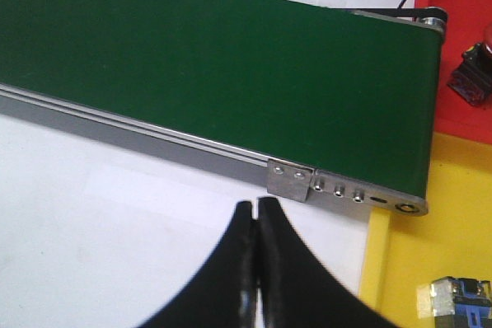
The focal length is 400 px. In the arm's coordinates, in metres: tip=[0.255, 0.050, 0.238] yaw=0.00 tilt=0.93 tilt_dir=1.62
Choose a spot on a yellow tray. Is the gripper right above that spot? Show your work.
Yellow tray: pixel (467, 237)
Where the gripper would land: (283, 324)
Error right in the picture ≈ 0.151 m
Error up in the picture ≈ 0.056 m
Picture right, in the arm's axes = (cos(yaw), sin(yaw)) = (cos(0.00), sin(0.00)) = (1.000, 0.000)
Picture up, in the arm's axes = (-sin(yaw), cos(yaw)) = (0.000, 1.000)
Move = error right · picture right + error up · picture up = 0.151 · (1.000, 0.000) + 0.056 · (0.000, 1.000) = (0.151, 0.056) m
New position = tip + move = (0.255, 0.050) + (0.151, 0.056) = (0.406, 0.106) m
Distance to move = √(0.151² + 0.056²) = 0.161 m
Lined up (within 0.02 m)? 0.161 ≥ 0.02, so no
